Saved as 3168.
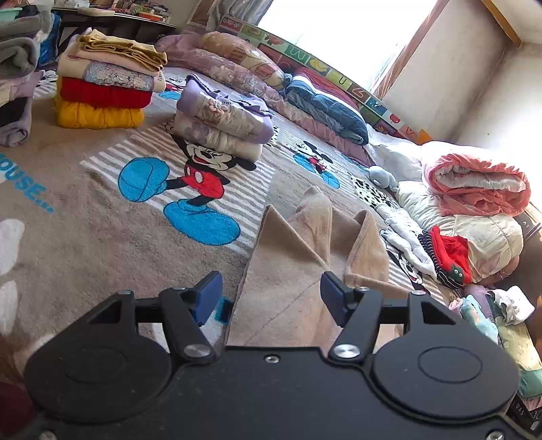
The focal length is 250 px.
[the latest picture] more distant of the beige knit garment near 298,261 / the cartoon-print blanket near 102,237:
The beige knit garment.
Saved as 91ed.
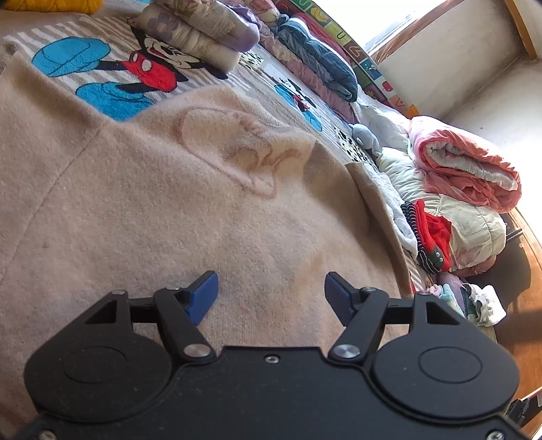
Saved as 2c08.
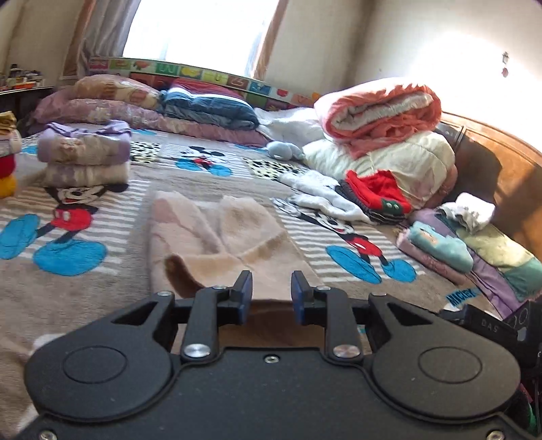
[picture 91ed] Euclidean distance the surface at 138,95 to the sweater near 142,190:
12.7 cm.
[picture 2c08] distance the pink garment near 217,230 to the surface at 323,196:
41.4 cm.
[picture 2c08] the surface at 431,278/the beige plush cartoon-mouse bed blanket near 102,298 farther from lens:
The surface at 431,278.
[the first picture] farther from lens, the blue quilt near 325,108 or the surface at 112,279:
The blue quilt near 325,108.
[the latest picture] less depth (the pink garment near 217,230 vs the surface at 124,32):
The pink garment near 217,230.
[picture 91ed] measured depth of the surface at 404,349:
5.6 cm.
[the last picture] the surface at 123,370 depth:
4.6 cm.
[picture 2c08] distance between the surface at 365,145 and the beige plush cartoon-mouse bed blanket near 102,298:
99.6 cm.
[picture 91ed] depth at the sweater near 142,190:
14.7 cm.
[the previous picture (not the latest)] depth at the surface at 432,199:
80.1 cm.
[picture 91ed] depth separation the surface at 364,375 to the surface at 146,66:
19.0 cm.
